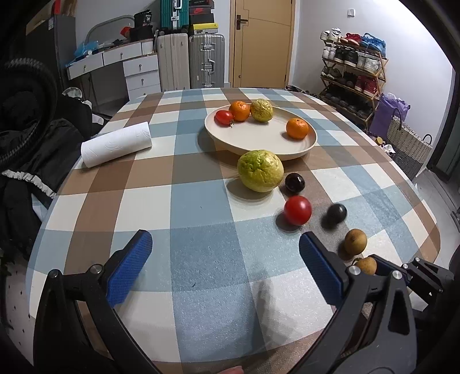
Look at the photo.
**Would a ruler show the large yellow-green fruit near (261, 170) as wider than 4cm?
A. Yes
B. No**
A.

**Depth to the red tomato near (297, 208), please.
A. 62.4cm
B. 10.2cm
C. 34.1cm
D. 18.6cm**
D.

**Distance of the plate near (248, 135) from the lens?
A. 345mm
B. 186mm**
A.

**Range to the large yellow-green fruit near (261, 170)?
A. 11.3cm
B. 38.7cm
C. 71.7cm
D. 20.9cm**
D.

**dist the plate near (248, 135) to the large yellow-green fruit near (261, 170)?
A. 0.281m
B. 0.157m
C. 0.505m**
B.

